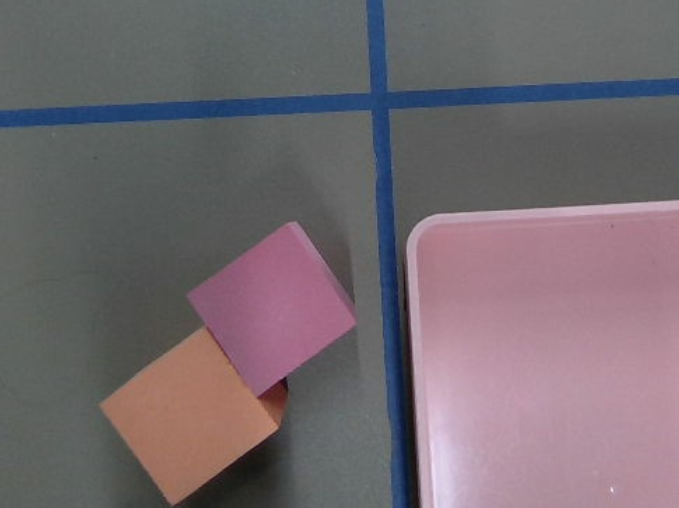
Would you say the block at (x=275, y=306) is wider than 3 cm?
Yep.
